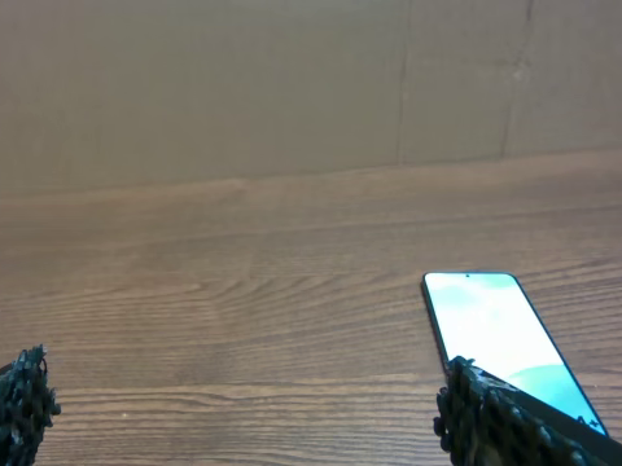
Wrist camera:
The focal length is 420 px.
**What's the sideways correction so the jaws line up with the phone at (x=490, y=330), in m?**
0.174 meters right, more or less.

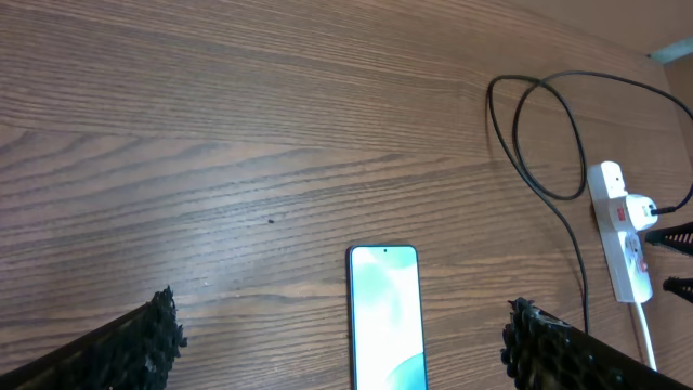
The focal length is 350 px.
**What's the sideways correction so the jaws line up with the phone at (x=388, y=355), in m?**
0.037 meters right, more or less.

